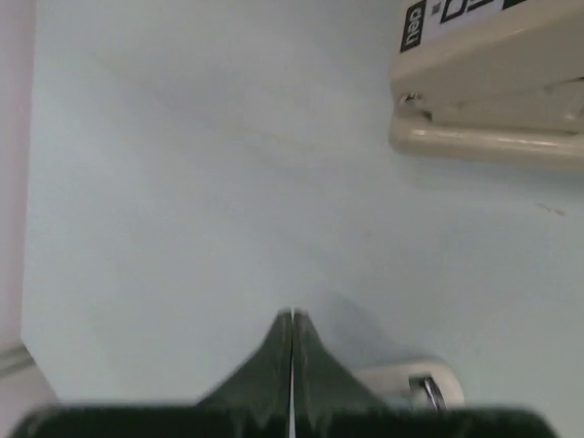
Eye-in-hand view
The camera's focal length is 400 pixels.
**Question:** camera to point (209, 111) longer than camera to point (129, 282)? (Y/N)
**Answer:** N

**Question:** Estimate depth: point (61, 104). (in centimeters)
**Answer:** 36.6

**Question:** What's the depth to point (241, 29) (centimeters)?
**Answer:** 22.4

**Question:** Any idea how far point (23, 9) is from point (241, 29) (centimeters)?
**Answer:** 27.4

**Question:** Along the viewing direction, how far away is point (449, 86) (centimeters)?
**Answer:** 9.0

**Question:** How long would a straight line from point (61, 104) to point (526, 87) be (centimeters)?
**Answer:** 39.1

